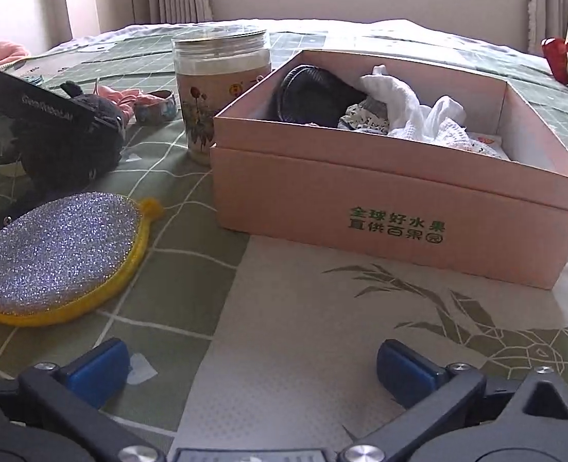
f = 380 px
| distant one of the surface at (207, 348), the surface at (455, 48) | the surface at (455, 48) |
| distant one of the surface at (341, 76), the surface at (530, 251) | the surface at (341, 76) |
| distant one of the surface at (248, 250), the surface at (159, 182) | the surface at (159, 182) |
